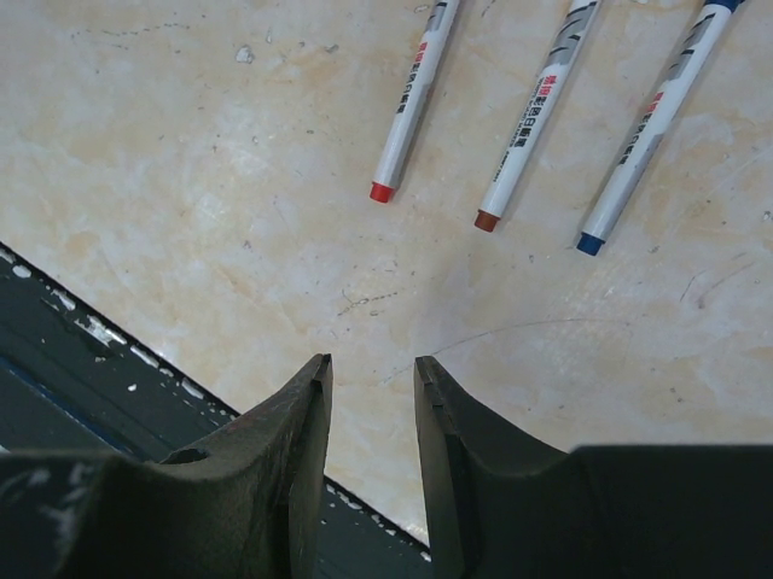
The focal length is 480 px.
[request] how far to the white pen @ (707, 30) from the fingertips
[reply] 171 mm
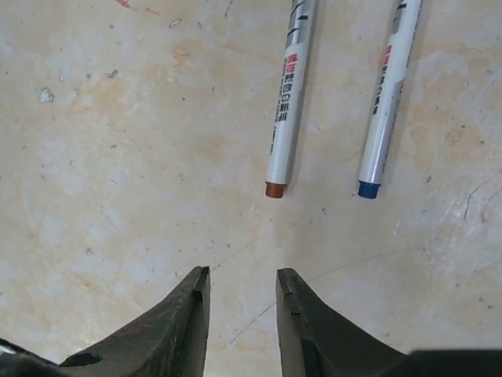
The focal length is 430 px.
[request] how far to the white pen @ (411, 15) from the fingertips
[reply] 126 mm
